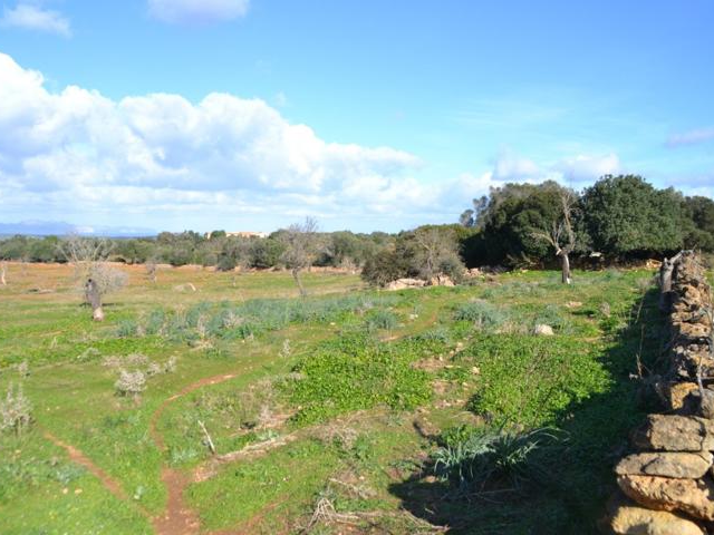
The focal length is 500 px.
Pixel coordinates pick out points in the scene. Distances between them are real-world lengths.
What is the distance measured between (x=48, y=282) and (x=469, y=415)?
2177 inches

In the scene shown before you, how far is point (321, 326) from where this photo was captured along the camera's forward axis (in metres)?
20.7

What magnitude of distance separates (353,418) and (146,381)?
21.8 ft

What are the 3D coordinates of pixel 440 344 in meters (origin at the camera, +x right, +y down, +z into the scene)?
(2.60, 2.43, 15.58)

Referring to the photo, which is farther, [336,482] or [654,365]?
[654,365]

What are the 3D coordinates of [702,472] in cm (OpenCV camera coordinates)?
(317, 188, 460)

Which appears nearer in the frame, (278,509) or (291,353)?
(278,509)

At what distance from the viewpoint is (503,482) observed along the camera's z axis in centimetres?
767

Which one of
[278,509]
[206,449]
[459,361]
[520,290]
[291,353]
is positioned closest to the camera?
[278,509]

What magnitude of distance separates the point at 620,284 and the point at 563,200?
6.78 meters

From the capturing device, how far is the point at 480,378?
12434 millimetres

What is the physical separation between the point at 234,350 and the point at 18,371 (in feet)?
21.2

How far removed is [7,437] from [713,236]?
5052 centimetres

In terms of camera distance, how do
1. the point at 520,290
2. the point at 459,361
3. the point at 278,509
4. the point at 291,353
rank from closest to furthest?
the point at 278,509, the point at 459,361, the point at 291,353, the point at 520,290

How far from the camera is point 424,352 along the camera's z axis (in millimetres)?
15063

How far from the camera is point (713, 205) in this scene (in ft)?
148

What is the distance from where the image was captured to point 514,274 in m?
36.3

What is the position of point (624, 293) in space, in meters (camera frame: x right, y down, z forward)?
(11.89, 1.17, 22.25)

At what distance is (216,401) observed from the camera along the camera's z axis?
40.5 ft

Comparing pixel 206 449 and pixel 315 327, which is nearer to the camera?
pixel 206 449

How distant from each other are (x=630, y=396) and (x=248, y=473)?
7.47 m

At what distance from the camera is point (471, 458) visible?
26.1ft

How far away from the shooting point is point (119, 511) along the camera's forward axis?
7.75 metres
